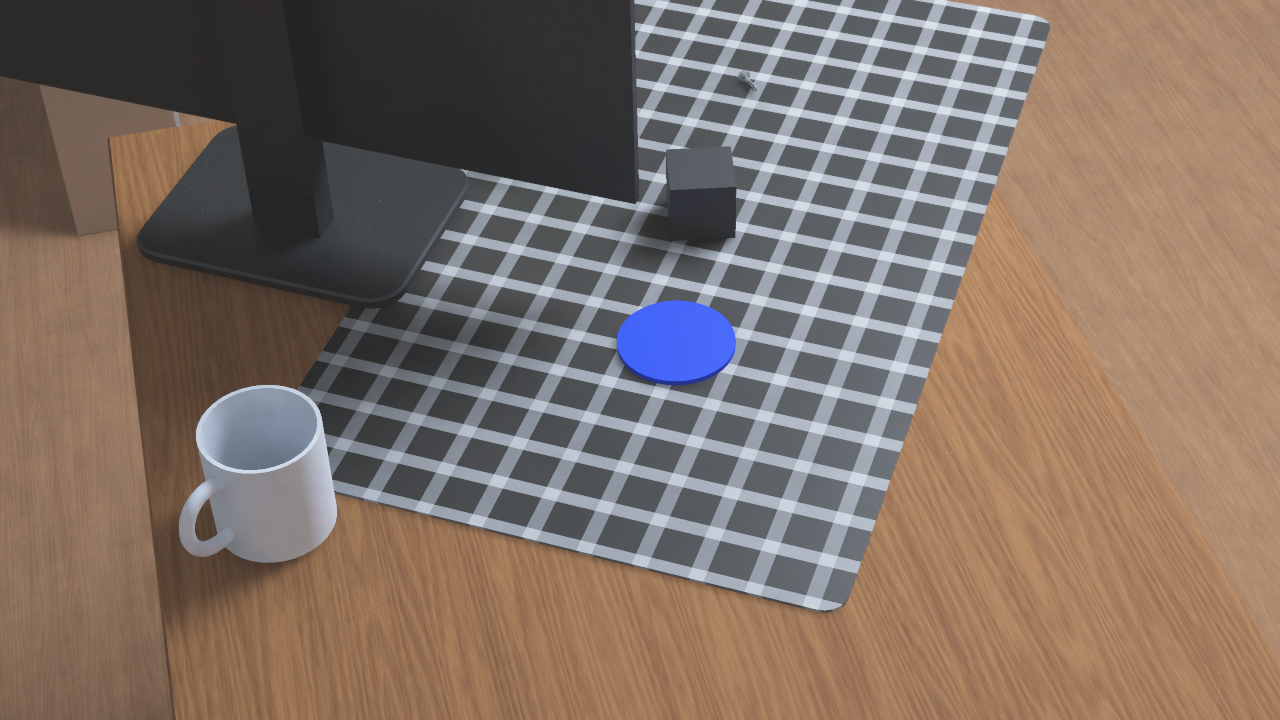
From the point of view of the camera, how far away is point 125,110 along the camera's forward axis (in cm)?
261.5

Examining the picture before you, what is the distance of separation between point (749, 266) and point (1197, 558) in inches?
15.95

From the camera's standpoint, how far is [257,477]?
1.349 m

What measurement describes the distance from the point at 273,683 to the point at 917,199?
64.0 cm

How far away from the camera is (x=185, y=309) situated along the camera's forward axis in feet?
5.221

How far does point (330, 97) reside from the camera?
156.5 centimetres

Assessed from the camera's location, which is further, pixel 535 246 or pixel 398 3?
pixel 535 246

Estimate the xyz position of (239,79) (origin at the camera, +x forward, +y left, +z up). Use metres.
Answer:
(1.546, 0.288, 0.201)

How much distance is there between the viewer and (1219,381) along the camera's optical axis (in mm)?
2494

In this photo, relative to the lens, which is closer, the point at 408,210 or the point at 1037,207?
the point at 408,210

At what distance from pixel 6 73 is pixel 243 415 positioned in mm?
424

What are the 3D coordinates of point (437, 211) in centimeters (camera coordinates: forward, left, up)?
(165.0, 15.5, 11.4)

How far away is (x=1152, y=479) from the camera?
1.447 metres

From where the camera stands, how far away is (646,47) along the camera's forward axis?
182.0 centimetres

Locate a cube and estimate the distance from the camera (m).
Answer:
(701, 193), 1.604 m

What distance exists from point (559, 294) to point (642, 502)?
0.220 m

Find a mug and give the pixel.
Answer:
[268, 498]

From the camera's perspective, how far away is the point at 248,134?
1580 mm

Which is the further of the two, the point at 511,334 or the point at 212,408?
the point at 511,334
